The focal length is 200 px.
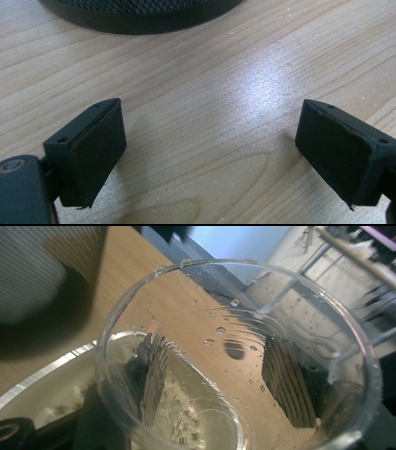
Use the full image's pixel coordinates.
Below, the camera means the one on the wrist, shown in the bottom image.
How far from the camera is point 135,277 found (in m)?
0.418

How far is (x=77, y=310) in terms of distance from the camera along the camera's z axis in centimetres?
31.5

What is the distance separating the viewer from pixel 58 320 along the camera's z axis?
0.292 meters

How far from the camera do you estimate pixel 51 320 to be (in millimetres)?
287

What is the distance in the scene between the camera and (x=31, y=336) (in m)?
0.263
